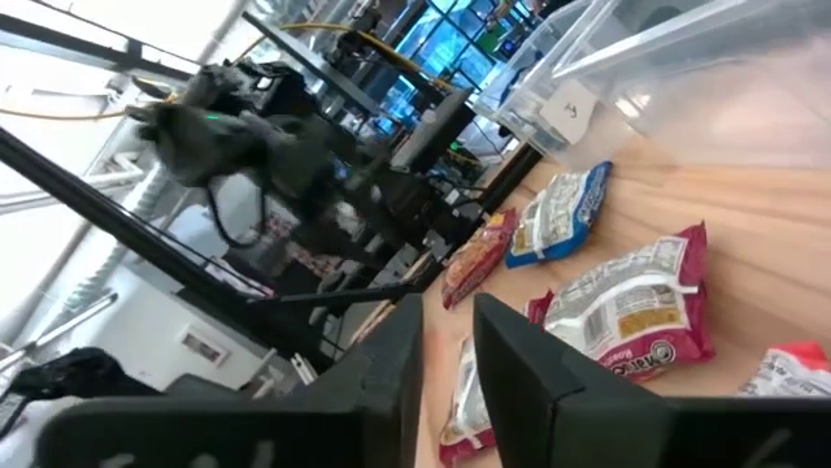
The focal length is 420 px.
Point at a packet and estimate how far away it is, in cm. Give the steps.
Position in the image: (474, 260)
Endpoints: (441, 294), (516, 219)
Size in the image = √((516 - 441)² + (294 - 219)²) = 106 px
True size ≈ 15.5 cm
Distance from the camera = focal length × true size / size in the image = 420 × 15.5 / 106 = 61.4 cm
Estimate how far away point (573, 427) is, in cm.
5.9
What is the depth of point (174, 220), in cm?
459.3
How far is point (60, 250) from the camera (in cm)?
396.5
